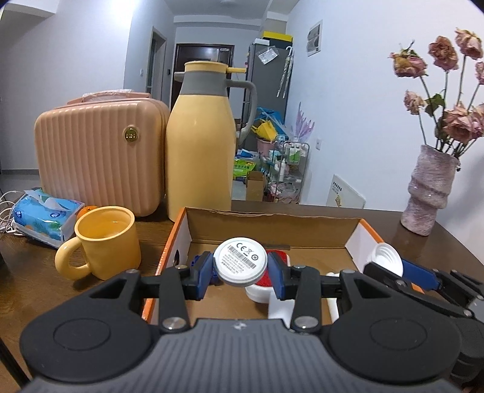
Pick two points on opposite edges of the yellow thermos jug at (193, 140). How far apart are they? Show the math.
Actual size: about 13.5 cm
Edges: (165, 136), (237, 147)
Size in pixels = sqrt((237 - 165)^2 + (147 - 136)^2) = 73 px
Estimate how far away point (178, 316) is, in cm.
6.3
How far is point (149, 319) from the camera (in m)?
0.165
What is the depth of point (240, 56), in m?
3.749
